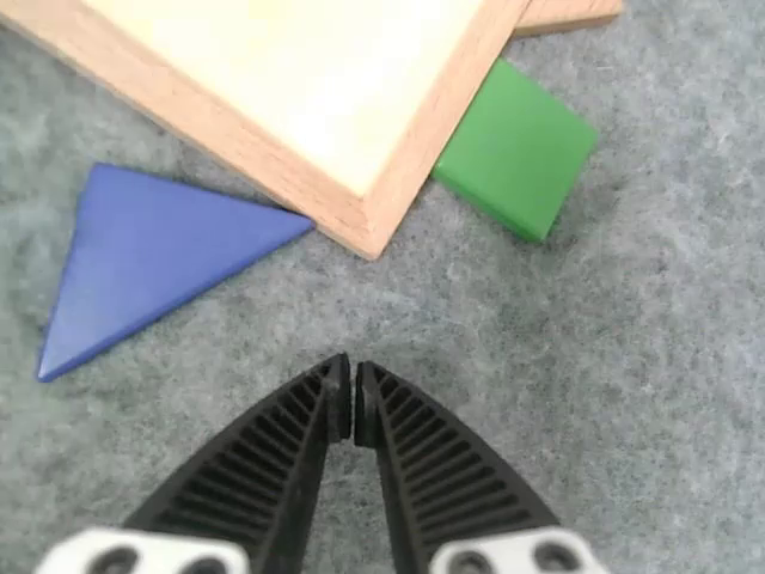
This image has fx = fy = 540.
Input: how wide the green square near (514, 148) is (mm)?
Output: 33
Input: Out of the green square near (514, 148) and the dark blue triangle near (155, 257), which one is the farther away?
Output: green square
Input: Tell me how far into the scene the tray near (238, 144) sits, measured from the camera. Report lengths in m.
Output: 0.125
